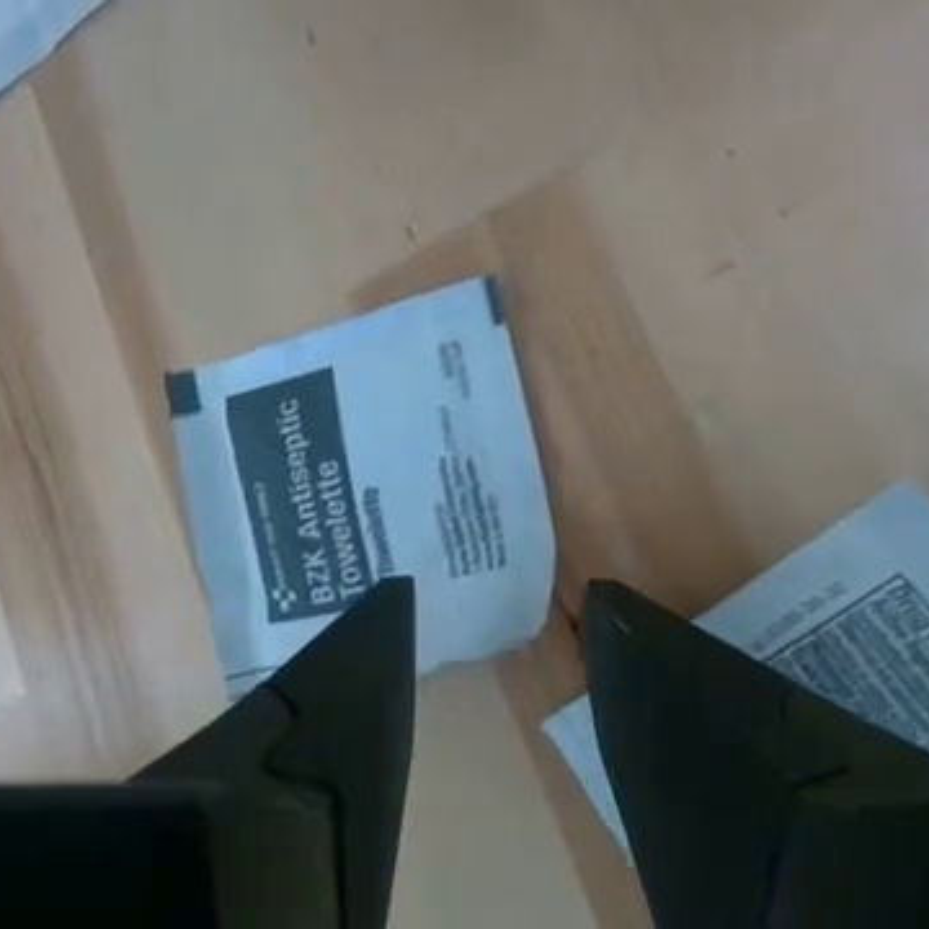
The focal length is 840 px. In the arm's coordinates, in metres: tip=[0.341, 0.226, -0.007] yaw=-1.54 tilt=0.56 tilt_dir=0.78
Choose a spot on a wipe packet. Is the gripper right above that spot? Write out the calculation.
Wipe packet: pixel (365, 491)
Spot straight below the gripper: (525, 602)
Error right in the image ≈ -0.025 m
Error up in the image ≈ 0.016 m
Image right, in the arm's axes = (cos(yaw), sin(yaw)) = (cos(-1.54), sin(-1.54)) = (0.031, -1.000)
Image up, in the arm's axes = (-sin(yaw), cos(yaw)) = (1.000, 0.031)
Move = error right × image right + error up × image up = -0.025 × (0.031, -1.000) + 0.016 × (1.000, 0.031) = (0.015, 0.025) m
New position = tip + move = (0.341, 0.226) + (0.015, 0.025) = (0.356, 0.251) m
Distance to move = √(0.015² + 0.025²) = 0.029 m
Lined up (within 0.02 m)? 0.029 ≥ 0.02, so no
